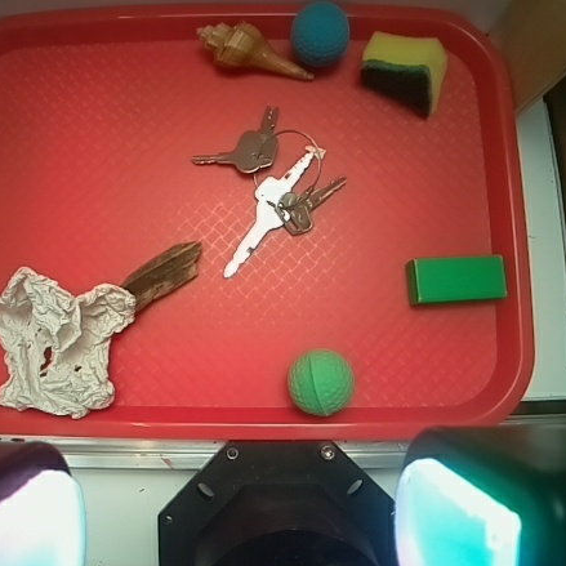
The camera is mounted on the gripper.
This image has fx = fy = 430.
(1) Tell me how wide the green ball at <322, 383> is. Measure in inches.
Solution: Something like 1.6 inches.
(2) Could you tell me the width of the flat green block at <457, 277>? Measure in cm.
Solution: It measures about 3.0 centimetres.
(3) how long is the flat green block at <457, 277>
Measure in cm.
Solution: About 6.5 centimetres, I think.
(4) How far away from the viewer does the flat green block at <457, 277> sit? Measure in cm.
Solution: 27.5 centimetres.
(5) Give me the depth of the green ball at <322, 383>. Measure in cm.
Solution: Depth: 25.7 centimetres.
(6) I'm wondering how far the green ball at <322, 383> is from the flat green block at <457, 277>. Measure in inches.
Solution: Looks like 4.6 inches.
